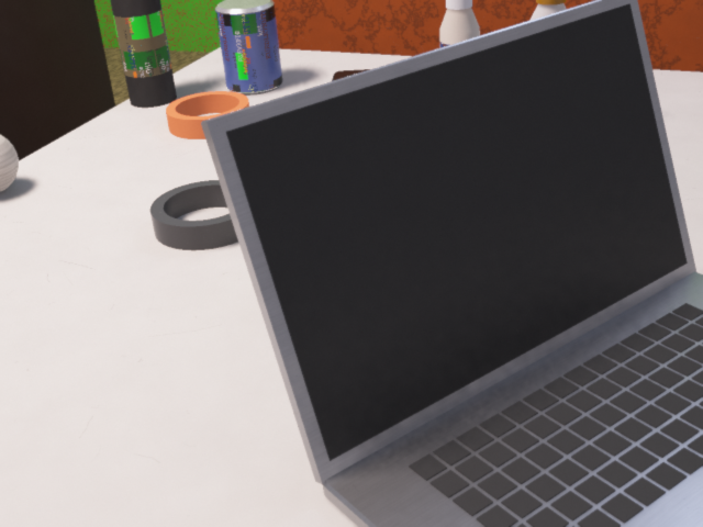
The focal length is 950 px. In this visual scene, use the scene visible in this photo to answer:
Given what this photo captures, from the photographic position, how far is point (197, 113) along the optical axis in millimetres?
1157

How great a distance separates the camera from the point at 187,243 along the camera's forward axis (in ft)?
2.76

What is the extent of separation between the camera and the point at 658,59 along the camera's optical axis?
1.36 meters

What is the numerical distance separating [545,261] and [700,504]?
0.19m

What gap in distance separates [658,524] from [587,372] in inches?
5.41

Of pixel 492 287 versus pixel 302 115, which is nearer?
pixel 302 115

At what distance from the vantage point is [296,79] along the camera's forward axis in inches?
49.43

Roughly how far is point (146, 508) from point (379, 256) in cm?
20.4

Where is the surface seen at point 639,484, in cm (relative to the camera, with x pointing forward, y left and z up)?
(52.8, -16.1, -12.4)

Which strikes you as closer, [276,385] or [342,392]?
[342,392]

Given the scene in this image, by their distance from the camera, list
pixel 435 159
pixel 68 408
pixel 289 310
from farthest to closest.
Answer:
pixel 68 408
pixel 435 159
pixel 289 310

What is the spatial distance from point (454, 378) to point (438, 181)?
0.12 m

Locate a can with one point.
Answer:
(249,46)

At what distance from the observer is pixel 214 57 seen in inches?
54.10

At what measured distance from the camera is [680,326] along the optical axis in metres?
0.66

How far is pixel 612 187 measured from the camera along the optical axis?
675 mm

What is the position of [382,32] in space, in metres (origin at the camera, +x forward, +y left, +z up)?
(1.512, -0.050, 0.370)

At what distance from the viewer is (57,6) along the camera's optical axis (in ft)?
4.67
